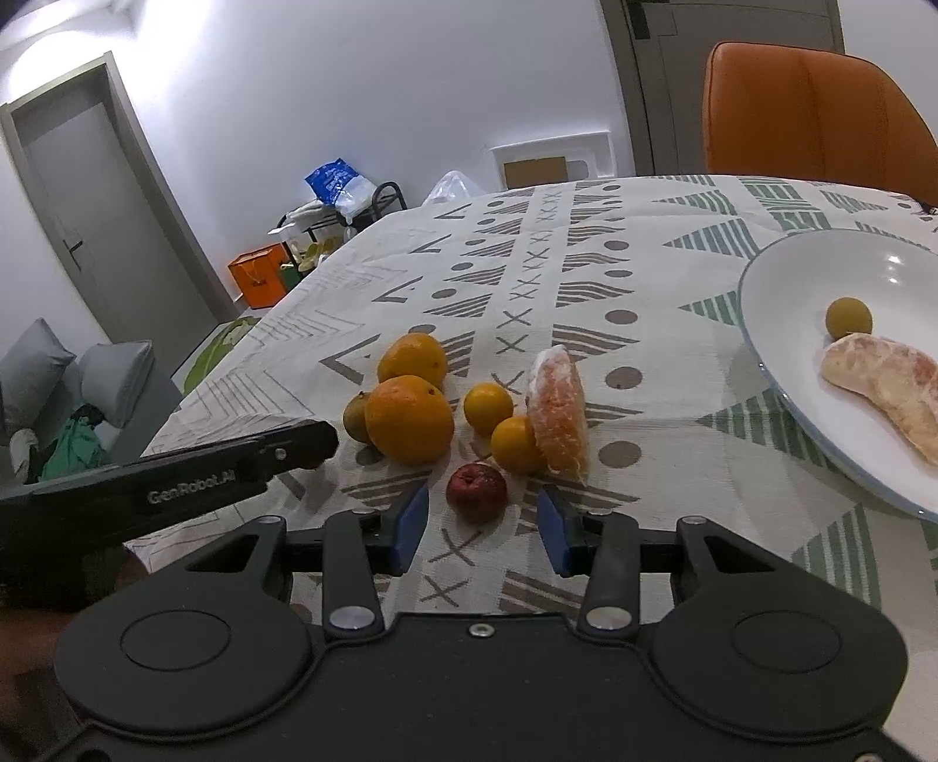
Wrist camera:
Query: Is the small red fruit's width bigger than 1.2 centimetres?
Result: Yes.
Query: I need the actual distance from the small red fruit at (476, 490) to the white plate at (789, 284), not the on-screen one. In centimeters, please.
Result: 19.5 centimetres.
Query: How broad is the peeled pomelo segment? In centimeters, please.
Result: 2.2 centimetres.
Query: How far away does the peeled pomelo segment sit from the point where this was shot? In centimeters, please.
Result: 17.1 centimetres.
